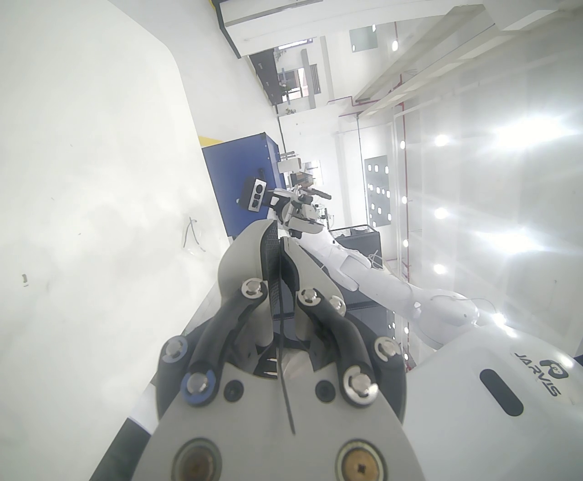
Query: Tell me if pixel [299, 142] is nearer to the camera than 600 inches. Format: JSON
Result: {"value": true}
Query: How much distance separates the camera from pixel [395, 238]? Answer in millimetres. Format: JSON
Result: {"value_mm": 6613}
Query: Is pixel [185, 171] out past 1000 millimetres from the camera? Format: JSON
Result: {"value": false}
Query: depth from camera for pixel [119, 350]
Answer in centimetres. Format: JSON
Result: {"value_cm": 27.2}
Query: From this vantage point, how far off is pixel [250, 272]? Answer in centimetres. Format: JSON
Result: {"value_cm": 10.7}
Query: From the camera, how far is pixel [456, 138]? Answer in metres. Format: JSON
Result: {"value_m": 3.983}
